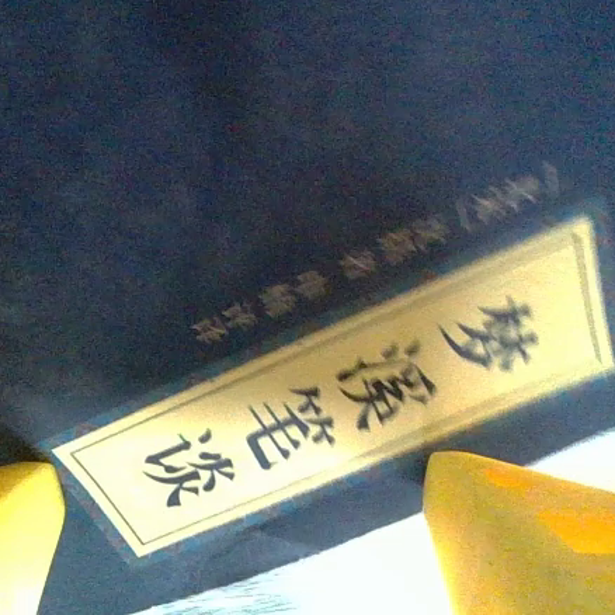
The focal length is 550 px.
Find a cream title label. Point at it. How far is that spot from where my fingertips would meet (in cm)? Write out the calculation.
Where the fingertips would meet: at (240, 479), depth: about 9.4 cm
Cream title label: at (337, 384), depth: about 8.6 cm
Ahead = object depth - fingertip depth = 8.6 - 9.4 = -0.8 cm
Right of the fingertips: about 1.5 cm
Down from the fingertips: about -1.8 cm
Straight-line distance = sqrt(ahead^2 + right^2 + down^2) = sqrt((-0.8)^2 + 1.5^2 + (-1.8)^2) = 2.5 cm
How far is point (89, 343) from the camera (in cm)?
7.7
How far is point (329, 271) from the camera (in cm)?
7.7
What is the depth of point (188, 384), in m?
0.08
